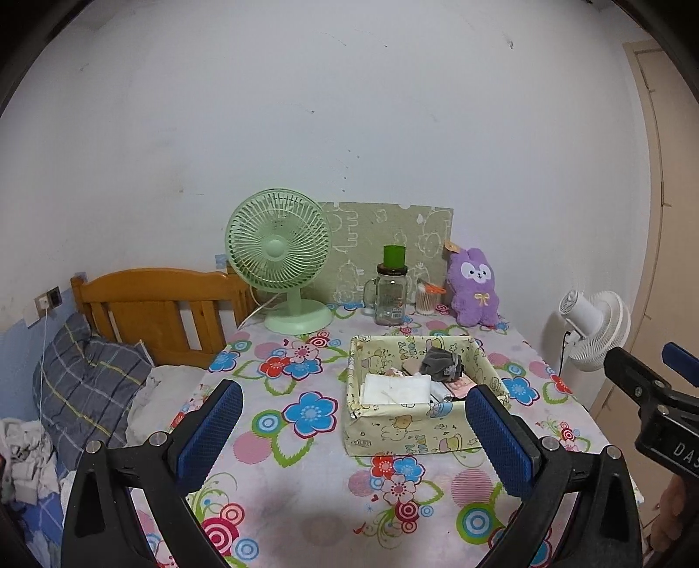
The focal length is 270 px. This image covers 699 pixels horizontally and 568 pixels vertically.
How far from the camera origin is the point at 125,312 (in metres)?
0.749

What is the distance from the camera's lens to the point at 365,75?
0.514 m

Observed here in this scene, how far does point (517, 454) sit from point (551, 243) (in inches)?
35.58

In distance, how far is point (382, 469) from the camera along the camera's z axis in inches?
11.29

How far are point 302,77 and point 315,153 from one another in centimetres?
23.4

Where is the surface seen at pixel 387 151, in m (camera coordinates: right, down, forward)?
(0.091, -0.396, 0.609)

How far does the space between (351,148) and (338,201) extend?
0.147 metres

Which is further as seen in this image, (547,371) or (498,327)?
(498,327)

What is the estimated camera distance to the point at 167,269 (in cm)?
69.5

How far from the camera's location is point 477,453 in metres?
0.295

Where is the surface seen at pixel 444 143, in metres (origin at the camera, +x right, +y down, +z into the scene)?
(0.246, -0.431, 0.592)

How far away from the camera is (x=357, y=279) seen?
0.748 m

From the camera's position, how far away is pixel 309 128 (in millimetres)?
580

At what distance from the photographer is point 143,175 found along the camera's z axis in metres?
0.588

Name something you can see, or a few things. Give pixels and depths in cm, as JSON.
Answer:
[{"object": "folded white cloth", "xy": [396, 389], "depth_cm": 32.0}, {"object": "purple plush rabbit", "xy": [474, 285], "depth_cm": 62.7}, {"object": "wooden headboard", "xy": [157, 305], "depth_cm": 74.0}, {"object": "green desk fan", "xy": [280, 257], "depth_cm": 48.7}, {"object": "pale yellow cartoon-print fabric basket", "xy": [393, 431], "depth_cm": 27.4}]

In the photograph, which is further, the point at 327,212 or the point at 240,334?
the point at 327,212

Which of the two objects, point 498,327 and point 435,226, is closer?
point 498,327

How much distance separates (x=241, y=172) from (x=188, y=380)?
555 mm
